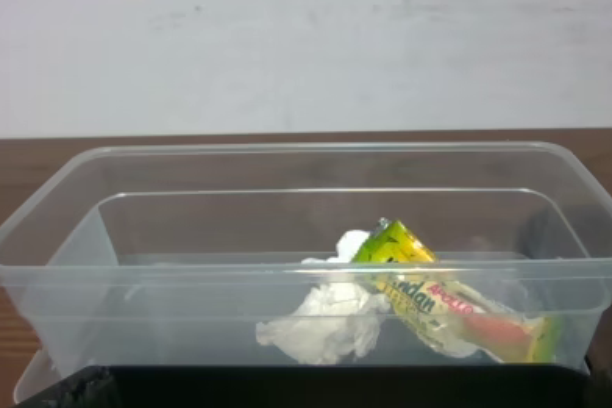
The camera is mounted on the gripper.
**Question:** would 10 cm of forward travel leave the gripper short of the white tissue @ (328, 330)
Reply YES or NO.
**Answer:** YES

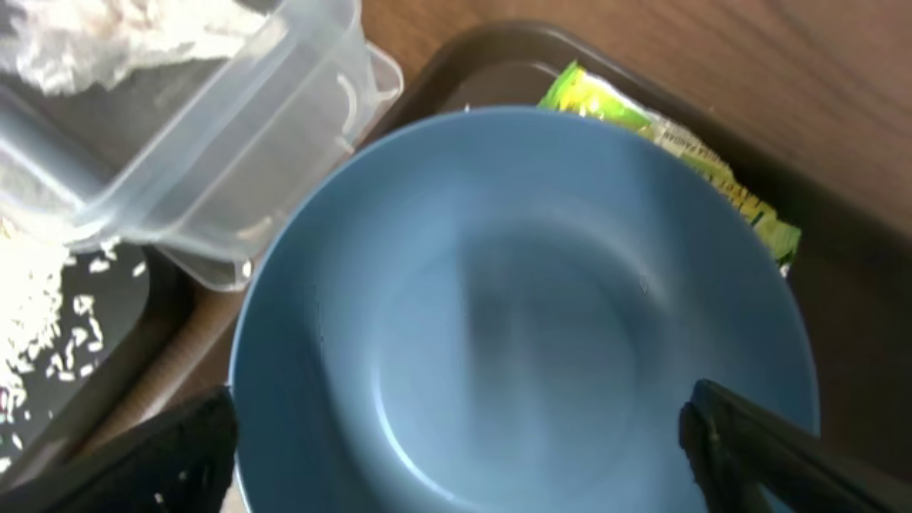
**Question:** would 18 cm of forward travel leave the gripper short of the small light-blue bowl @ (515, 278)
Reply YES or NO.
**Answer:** NO

